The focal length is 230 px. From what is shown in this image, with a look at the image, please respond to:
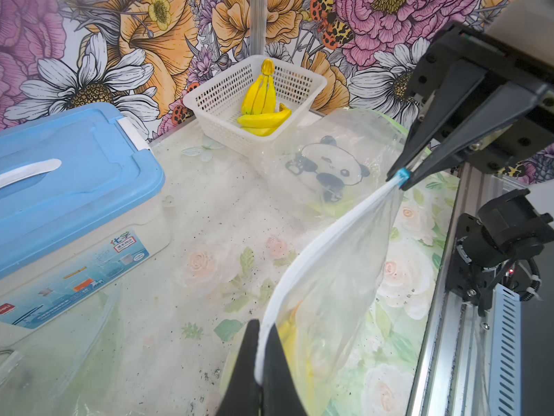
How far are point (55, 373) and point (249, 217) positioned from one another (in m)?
0.374

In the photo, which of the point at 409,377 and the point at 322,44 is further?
the point at 322,44

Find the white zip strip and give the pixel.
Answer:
(314, 245)

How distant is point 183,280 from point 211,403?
0.177 m

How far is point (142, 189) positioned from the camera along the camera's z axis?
0.298m

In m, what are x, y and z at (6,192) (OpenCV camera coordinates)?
(-0.344, -0.019, 0.273)

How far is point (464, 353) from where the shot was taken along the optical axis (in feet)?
1.309

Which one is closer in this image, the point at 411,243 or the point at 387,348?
the point at 387,348

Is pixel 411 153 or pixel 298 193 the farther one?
pixel 298 193

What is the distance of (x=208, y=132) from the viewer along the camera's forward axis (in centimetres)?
61.8

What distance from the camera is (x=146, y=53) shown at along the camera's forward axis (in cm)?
52.2

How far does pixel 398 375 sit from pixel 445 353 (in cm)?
9.1

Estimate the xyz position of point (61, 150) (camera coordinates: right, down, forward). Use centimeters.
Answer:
(-32.1, -8.0, 32.3)

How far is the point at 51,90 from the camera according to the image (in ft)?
1.334

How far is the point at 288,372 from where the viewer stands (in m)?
0.069

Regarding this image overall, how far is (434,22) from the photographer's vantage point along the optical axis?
0.556 m

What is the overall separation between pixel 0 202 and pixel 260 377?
1.281 ft

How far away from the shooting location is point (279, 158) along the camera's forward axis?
2.038 ft
